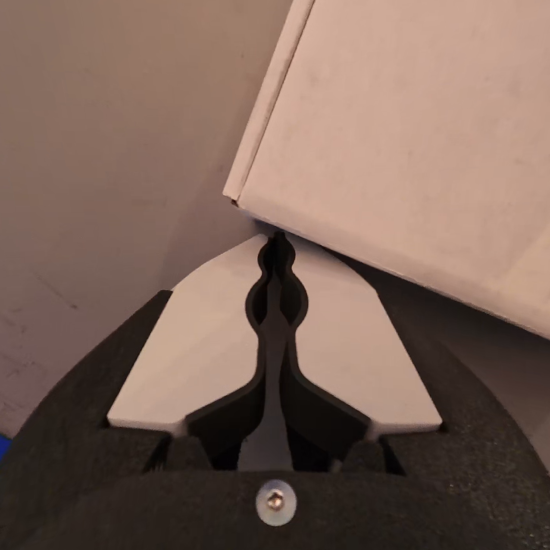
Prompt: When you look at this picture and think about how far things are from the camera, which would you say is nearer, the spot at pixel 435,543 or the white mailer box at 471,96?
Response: The spot at pixel 435,543.

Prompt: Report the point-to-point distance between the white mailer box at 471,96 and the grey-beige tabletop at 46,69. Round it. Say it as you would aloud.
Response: Seventeen centimetres.

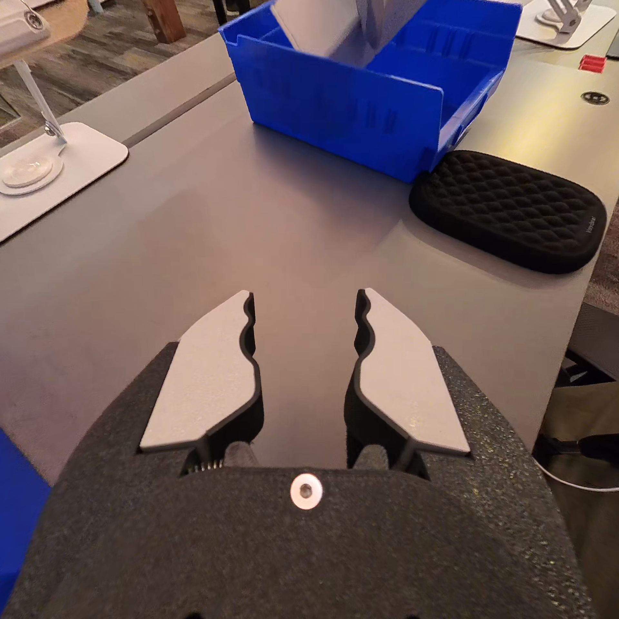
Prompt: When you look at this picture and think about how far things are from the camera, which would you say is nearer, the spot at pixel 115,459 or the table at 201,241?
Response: The spot at pixel 115,459.

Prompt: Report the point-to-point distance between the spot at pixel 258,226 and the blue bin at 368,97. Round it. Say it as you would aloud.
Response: Seventeen centimetres.

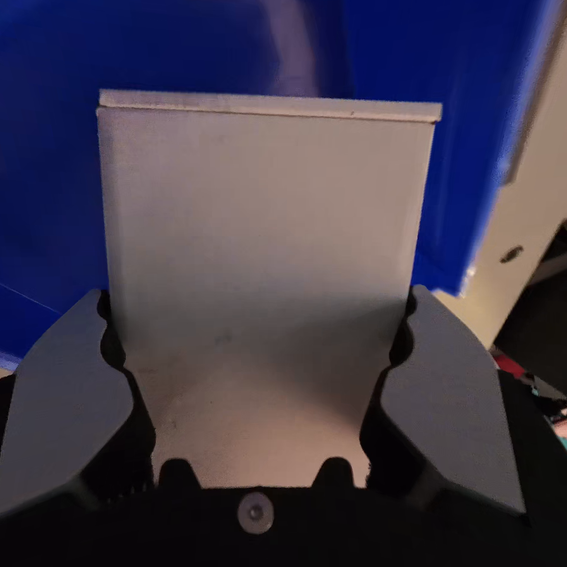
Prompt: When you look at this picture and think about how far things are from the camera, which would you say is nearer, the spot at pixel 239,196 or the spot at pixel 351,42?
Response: The spot at pixel 239,196.

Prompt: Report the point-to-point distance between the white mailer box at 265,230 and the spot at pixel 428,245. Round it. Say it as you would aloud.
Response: Fifteen centimetres.

